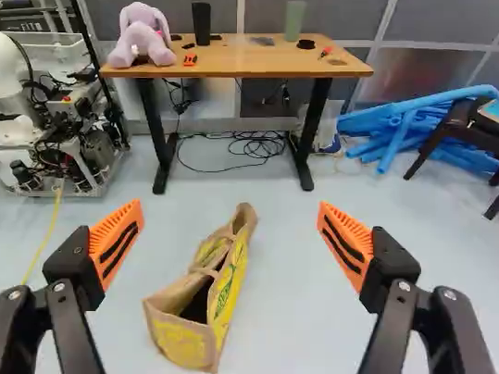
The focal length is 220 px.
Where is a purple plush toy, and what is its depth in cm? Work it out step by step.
Position in the image: (140, 33)
Edge pixels: (137, 2), (140, 55)
Size in the image = √((140 - 137)² + (55 - 2)²) = 53 px
Real size ≈ 20.7 cm
Distance from the camera = focal length · real size / size in the image = 220 · 20.7 / 53 = 85.9 cm
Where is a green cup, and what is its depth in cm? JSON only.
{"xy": [295, 19], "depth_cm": 113.6}
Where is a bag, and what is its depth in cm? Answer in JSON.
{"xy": [230, 292], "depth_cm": 74.4}
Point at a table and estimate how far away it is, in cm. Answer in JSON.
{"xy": [249, 66], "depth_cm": 86.7}
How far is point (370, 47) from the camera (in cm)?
138.8
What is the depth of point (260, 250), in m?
1.029
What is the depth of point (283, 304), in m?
0.869
